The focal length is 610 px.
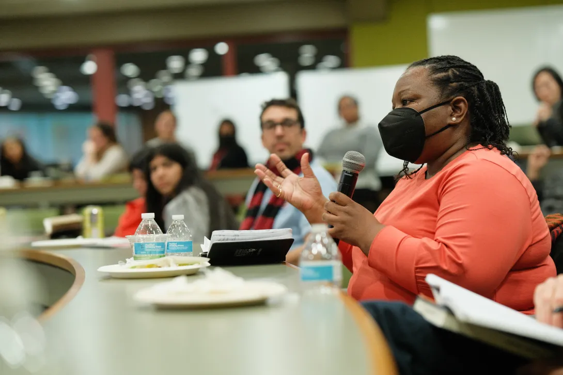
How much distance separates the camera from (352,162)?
1728mm

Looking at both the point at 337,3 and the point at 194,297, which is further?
the point at 337,3

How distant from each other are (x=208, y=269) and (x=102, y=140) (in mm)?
5180

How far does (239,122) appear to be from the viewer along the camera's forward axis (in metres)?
8.69

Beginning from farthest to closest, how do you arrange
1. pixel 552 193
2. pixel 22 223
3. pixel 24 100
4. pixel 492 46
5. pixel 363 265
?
1. pixel 24 100
2. pixel 492 46
3. pixel 552 193
4. pixel 363 265
5. pixel 22 223

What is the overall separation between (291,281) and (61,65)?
885cm

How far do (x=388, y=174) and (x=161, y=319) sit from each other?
6.32 metres

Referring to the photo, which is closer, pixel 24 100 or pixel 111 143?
pixel 111 143

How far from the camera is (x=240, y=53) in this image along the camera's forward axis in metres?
8.91

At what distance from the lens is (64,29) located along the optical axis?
8.72 meters

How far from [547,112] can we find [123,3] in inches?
220

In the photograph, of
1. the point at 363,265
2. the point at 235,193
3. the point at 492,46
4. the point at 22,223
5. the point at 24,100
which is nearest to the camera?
the point at 22,223

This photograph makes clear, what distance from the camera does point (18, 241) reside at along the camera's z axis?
1.03 meters

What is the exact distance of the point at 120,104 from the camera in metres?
9.27

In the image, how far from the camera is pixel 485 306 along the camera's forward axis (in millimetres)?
1140

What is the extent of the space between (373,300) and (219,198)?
87.8 inches

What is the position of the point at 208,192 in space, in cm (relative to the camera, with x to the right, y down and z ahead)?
(-41, 3, 346)

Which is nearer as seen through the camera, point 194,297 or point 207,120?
point 194,297

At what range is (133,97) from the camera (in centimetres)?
956

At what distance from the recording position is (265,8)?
8.49m

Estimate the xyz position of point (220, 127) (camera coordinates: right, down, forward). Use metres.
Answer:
(-0.67, -0.66, 6.77)

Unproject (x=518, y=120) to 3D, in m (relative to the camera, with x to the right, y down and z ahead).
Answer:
(3.18, -0.89, 8.16)

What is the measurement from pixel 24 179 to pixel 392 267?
22.2 ft
